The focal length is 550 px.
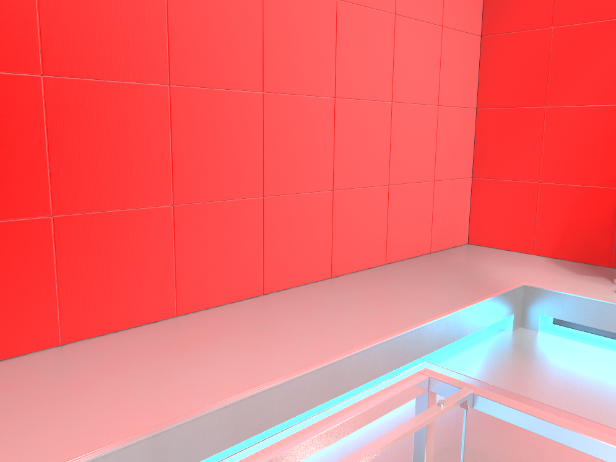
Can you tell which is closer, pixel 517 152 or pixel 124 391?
pixel 124 391

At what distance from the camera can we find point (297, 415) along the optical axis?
1895 millimetres

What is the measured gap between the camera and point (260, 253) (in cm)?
273

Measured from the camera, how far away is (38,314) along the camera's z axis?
6.63 ft

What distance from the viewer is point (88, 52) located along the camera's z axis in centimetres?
202

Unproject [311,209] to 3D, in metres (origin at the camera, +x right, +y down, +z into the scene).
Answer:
(0.02, -0.11, 2.94)

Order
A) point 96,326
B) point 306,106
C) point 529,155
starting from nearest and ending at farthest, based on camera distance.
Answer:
point 96,326 < point 306,106 < point 529,155

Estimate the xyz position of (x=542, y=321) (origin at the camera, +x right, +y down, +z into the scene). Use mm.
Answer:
(1298, 498, 3044)

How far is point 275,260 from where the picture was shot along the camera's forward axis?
9.22 feet

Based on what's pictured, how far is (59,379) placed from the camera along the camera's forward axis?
1.81 m

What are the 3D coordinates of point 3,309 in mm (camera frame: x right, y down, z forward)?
(-1076, 279, 1933)

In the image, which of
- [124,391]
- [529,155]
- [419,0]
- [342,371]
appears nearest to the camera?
[124,391]

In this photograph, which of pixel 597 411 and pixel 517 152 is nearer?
pixel 597 411

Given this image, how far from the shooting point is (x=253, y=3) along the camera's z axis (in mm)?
2503

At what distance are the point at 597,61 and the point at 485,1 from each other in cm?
91

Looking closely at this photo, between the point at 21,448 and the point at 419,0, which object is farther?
the point at 419,0

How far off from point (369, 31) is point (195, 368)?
2105 mm

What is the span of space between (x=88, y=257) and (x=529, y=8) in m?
3.17

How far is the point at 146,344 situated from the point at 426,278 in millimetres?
1658

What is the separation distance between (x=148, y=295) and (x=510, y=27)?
2.99 m

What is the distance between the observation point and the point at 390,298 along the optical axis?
2.75 metres

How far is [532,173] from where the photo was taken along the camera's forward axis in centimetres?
374

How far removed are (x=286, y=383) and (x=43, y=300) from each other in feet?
3.15
